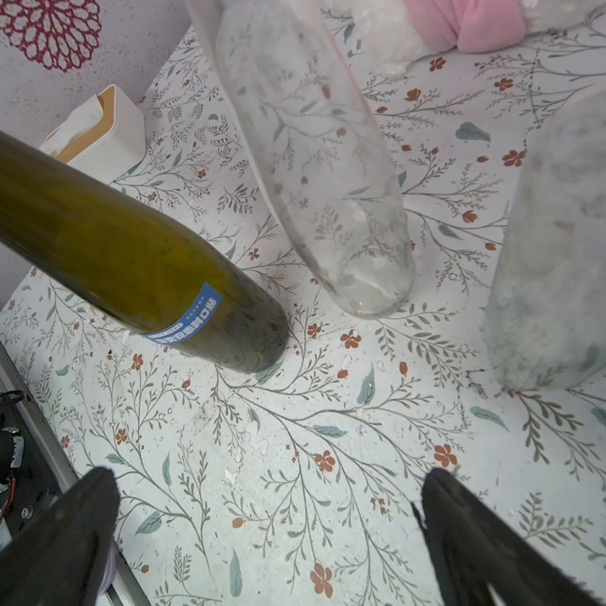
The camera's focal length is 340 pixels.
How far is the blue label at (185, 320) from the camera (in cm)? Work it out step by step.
Physical size ≈ 4.9 cm
Edges: (160, 343), (217, 293)
Size in the image = √((217 − 160)² + (343 − 293)²) = 76 px
Distance from the camera = focal length × physical size / size in the image = 340 × 4.9 / 76 = 21.9 cm
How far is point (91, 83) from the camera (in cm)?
63.1
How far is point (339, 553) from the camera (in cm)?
25.0
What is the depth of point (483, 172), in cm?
30.1
